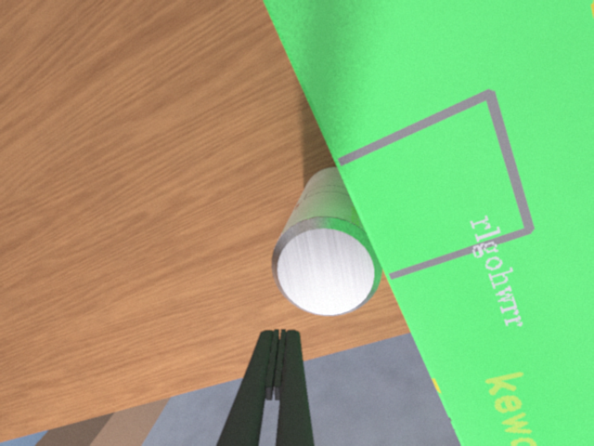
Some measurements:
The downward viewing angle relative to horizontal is 68 deg.
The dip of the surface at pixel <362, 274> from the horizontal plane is 0 deg.
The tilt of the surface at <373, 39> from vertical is 90 deg.
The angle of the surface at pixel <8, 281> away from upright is 90 deg.
